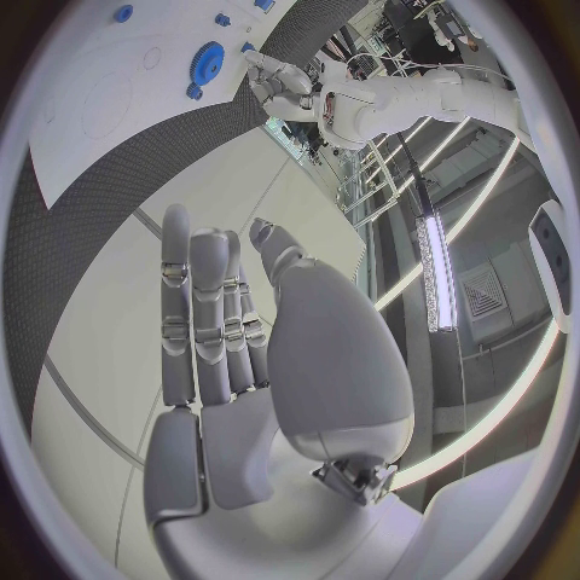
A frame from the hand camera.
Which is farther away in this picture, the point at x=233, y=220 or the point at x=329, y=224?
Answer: the point at x=329, y=224
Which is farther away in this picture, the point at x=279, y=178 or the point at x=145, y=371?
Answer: the point at x=279, y=178
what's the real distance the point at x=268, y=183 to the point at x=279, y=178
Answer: about 95 mm
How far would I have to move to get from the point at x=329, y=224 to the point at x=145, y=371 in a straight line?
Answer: about 1554 mm
